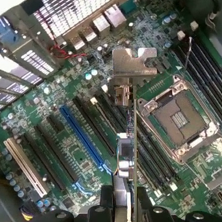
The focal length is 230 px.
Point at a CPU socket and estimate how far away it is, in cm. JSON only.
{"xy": [176, 117], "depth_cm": 29.5}
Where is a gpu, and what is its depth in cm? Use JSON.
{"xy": [125, 155], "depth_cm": 14.7}
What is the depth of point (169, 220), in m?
0.097
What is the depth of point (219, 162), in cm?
29.5
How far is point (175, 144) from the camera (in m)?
0.294
